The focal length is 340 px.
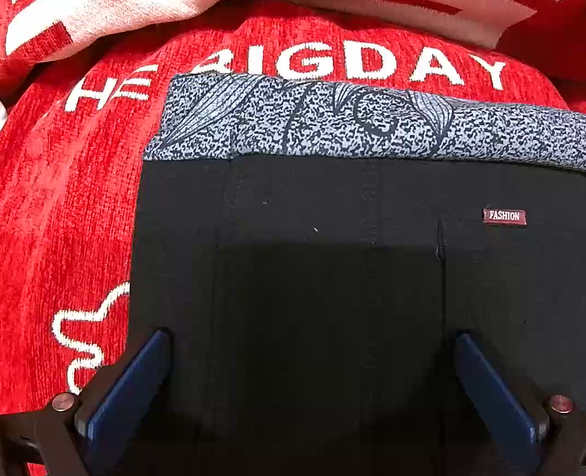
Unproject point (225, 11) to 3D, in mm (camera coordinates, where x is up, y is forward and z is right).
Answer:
(146, 181, -46)

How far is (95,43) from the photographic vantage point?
17.2 cm

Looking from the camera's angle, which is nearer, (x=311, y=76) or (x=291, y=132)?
(x=291, y=132)

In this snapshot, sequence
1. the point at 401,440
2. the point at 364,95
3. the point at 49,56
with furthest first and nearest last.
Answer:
the point at 49,56, the point at 364,95, the point at 401,440

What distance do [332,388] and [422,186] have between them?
7.6 centimetres

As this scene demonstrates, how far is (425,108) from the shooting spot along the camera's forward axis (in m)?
0.11

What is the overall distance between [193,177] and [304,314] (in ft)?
0.21

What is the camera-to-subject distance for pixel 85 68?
0.17 metres

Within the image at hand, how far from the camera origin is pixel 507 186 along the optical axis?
11.2 cm

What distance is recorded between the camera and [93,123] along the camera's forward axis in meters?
0.16

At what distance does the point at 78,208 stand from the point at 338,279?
0.13 metres

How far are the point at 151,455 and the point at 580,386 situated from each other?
167 millimetres

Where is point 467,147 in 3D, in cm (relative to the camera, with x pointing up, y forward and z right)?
(3.3, 11.1, 6.4)

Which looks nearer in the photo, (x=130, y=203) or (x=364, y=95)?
(x=364, y=95)

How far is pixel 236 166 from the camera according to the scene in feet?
0.40

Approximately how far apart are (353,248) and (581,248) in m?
0.10

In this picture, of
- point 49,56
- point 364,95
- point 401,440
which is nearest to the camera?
point 401,440

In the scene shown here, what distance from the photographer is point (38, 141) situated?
0.16 meters

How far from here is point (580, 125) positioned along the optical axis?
0.11 m

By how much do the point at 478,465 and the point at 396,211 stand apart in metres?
0.10

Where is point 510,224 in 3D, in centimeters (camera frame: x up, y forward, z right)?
(0.5, 10.9, 8.2)

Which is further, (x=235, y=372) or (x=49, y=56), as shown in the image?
(x=49, y=56)

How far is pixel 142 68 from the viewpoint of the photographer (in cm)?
17.1
